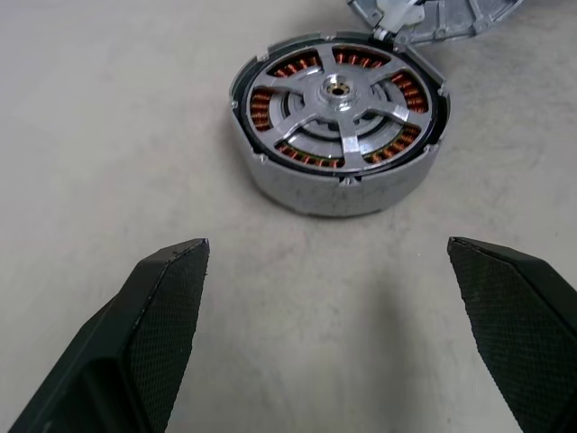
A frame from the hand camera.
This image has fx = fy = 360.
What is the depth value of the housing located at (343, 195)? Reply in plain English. It's roughly 4.2 inches from the lens.
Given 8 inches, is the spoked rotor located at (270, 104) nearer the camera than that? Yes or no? yes
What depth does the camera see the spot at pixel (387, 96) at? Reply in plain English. The spot at pixel (387, 96) sits about 4.8 inches away.
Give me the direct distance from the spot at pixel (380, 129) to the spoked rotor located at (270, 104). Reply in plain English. Around 1.5 inches, point to point.
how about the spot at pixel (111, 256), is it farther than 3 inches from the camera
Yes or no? yes
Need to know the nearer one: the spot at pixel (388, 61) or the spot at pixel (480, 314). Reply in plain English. the spot at pixel (480, 314)
